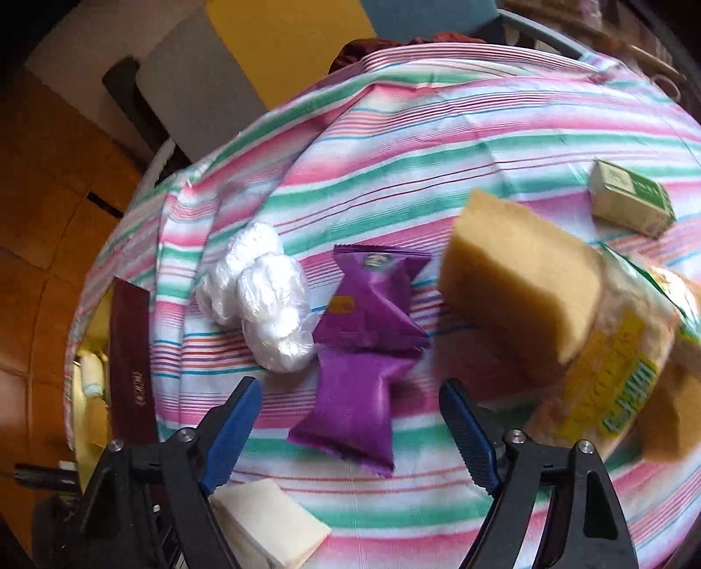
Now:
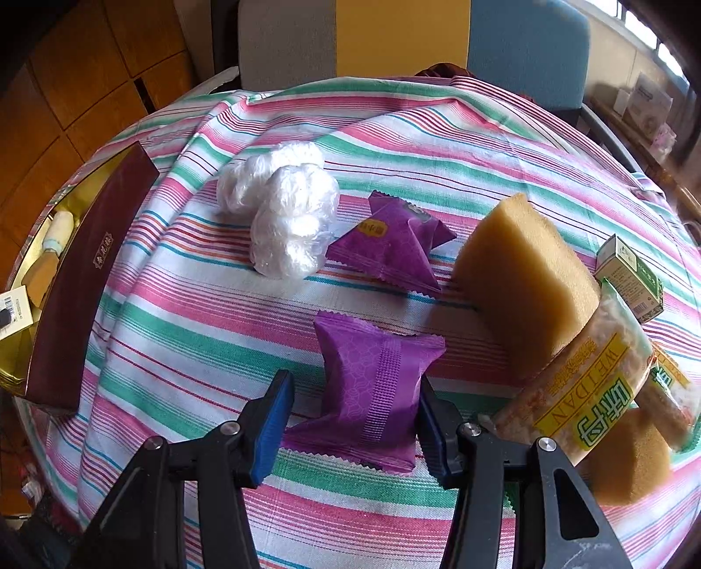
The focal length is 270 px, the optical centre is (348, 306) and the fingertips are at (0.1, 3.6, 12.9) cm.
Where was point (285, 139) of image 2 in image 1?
[237, 216]
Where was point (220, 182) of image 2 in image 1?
[199, 303]
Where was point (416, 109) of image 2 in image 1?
[341, 117]
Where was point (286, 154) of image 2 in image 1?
[238, 254]
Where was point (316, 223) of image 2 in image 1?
[295, 313]
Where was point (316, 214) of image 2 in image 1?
[290, 304]
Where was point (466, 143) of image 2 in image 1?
[406, 126]
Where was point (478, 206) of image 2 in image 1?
[445, 200]
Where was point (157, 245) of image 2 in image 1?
[180, 373]
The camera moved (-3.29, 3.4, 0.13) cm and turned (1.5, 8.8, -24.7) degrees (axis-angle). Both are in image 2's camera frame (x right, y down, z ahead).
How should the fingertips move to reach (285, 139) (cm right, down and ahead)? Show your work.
Match in image 1: (237, 216)
Lens distortion: too large to triangulate
Depth ≈ 21.4 cm
Right of the camera ≈ -6.0 cm
Down from the camera ≈ -15.7 cm
Offset = (right, down, depth) − fingertips = (-6.0, -15.7, 21.4) − (0.1, 3.6, 12.9) = (-6.1, -19.3, 8.5) cm
Between the fingers? no
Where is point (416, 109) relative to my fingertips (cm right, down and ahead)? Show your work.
Match in image 1: (341, 117)
Lens distortion: too large to triangulate
Depth ≈ 20.4 cm
Right of the camera ≈ 6.6 cm
Down from the camera ≈ -19.2 cm
Offset = (right, down, depth) − fingertips = (6.6, -19.2, 20.4) − (0.1, 3.6, 12.9) = (6.5, -22.8, 7.5) cm
Between the fingers? no
